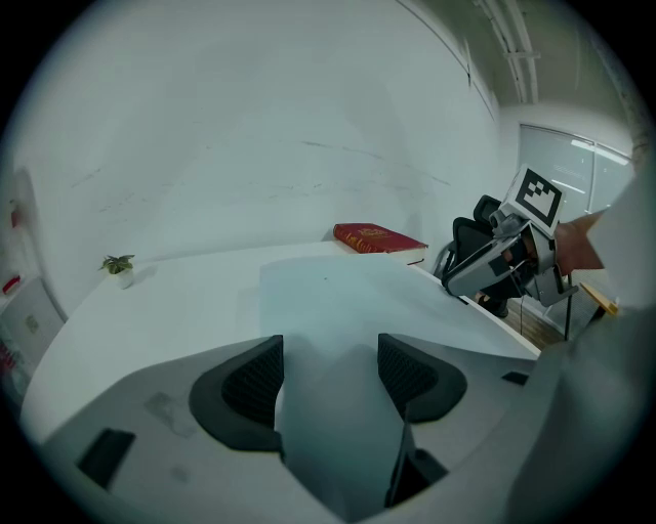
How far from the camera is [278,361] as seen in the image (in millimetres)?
77

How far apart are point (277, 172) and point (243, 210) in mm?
149

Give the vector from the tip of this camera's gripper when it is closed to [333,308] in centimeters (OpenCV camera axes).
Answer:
(-0.5, -1.3, 1.7)

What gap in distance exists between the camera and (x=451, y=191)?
0.86m

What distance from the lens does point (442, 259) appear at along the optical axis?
1142 millimetres

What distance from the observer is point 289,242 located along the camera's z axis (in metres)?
0.51

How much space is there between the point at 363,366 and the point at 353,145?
1.995 ft

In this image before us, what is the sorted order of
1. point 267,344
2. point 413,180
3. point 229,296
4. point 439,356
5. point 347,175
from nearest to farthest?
point 439,356
point 267,344
point 229,296
point 347,175
point 413,180

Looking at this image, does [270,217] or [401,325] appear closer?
[401,325]

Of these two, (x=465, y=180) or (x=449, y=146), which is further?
(x=465, y=180)

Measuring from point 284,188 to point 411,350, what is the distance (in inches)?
19.23

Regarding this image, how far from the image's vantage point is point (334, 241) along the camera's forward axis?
52.4 cm

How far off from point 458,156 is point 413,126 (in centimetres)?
56.7

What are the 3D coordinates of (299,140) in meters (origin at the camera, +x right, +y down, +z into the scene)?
(-0.091, -0.360, 0.390)

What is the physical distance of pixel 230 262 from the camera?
0.35 meters

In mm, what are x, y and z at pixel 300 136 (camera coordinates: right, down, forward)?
(-88, -372, 386)

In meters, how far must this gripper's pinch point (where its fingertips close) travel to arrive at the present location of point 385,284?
0.07

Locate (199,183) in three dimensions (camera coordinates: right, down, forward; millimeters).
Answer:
(-350, -206, 315)

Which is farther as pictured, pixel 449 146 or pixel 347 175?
pixel 449 146

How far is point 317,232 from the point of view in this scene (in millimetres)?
547

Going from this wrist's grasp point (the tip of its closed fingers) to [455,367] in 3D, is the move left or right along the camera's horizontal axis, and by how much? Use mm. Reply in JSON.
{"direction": "right", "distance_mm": 39}

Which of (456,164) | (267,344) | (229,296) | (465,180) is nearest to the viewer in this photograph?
(267,344)

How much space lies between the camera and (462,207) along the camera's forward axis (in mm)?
1027

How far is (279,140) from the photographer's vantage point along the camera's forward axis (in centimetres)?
36.6

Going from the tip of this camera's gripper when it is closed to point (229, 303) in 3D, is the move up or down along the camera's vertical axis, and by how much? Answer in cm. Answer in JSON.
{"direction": "down", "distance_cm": 2.2}

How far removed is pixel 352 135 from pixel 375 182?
202 mm

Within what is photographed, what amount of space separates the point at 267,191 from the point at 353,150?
12.96 inches
